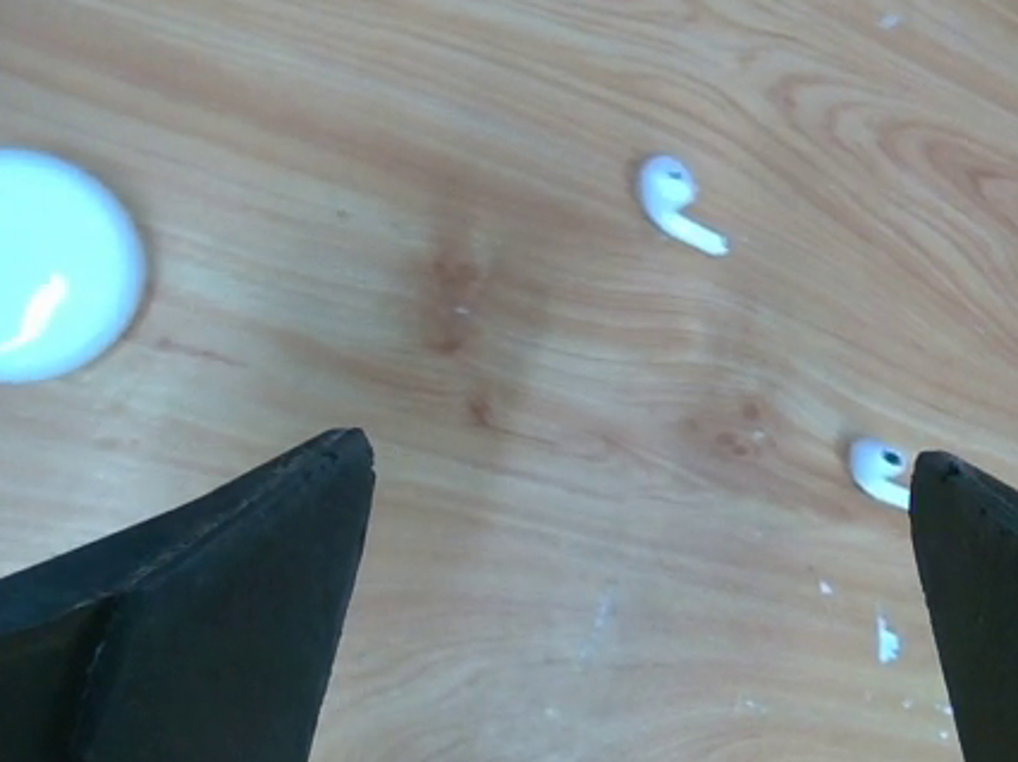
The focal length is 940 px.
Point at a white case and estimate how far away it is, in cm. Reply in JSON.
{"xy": [3, 263], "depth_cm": 19.0}
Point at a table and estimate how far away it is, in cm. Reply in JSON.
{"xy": [457, 10], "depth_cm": 24.3}
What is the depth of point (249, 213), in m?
0.23
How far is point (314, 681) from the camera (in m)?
0.13
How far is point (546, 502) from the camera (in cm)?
24.9
